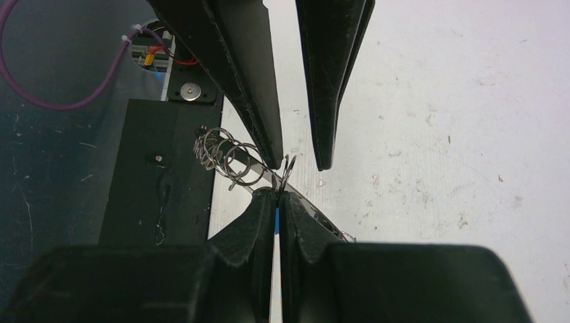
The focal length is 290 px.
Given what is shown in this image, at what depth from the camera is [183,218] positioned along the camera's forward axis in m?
0.378

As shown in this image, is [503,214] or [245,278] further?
[503,214]

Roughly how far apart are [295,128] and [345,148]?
0.078 m

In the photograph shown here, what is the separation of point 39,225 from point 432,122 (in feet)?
1.843

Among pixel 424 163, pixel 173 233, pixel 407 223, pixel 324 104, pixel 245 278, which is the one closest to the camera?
pixel 245 278

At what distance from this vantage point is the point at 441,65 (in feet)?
1.585

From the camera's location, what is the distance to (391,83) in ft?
1.524

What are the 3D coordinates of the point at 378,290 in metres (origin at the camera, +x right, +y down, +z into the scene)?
(0.010, 0.014, 0.030)

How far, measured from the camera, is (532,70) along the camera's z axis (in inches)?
19.53

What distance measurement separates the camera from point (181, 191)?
0.387 m

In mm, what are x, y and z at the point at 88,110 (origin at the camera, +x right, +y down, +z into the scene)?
(-275, -71, 409)

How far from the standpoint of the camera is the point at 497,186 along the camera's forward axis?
0.429 meters

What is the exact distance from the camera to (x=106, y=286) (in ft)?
0.099

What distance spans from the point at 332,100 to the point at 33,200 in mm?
436

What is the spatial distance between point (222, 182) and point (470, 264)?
1.242 feet

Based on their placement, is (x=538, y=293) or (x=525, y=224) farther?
(x=525, y=224)

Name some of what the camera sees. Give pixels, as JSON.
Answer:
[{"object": "keyring", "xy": [228, 157]}]

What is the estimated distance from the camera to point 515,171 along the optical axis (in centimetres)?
43.8
